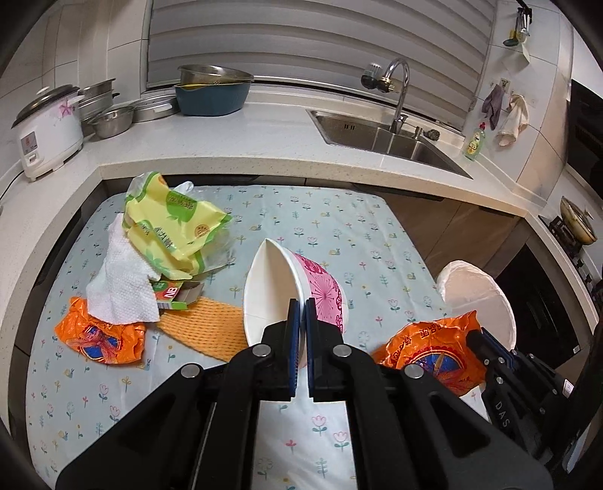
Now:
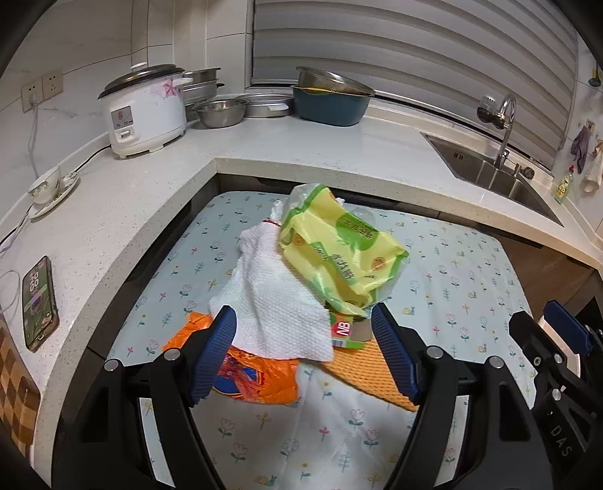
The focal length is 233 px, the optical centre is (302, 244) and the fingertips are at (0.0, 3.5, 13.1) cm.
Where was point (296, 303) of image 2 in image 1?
[128, 273]
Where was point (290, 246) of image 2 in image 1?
[131, 229]
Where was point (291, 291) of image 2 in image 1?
[133, 266]
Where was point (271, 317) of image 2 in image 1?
[115, 289]
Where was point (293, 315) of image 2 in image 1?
[127, 283]
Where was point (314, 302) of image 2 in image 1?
[151, 273]
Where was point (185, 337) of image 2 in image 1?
[69, 319]
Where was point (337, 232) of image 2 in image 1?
[168, 210]
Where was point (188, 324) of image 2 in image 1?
[70, 308]
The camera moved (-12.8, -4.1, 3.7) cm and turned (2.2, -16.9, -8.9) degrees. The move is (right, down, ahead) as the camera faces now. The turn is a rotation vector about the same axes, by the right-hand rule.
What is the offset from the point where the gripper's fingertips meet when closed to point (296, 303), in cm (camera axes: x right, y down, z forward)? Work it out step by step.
Same point in image 1: (128, 273)
Lens distortion: too large to triangulate
Depth by eye ≈ 22.2 cm
Right of the camera = (x - centre x) × depth / focal length = (296 - 302) × 22.2 / 233 = -0.6 cm
Down from the camera = (y - centre y) × depth / focal length = (303 - 244) × 22.2 / 233 = 5.6 cm
Offset = (right, down, depth) - fingertips = (-0.6, 5.6, 22.2) - (0.0, 3.5, 13.1) = (-0.6, 2.1, 9.1) cm
If I closed now, would that point be between the fingertips? no
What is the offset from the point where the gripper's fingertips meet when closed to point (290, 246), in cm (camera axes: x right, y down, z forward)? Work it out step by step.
Same point in image 1: (131, 229)
Lens distortion: too large to triangulate
Depth by eye ≈ 26.6 cm
Right of the camera = (x - centre x) × depth / focal length = (290 - 302) × 26.6 / 233 = -1.4 cm
Down from the camera = (y - centre y) × depth / focal length = (246 - 244) × 26.6 / 233 = 0.2 cm
Offset = (right, down, depth) - fingertips = (-1.4, 0.2, 26.6) - (0.0, 3.5, 13.1) = (-1.4, -3.3, 13.5) cm
If I closed now, would that point be between the fingertips? no
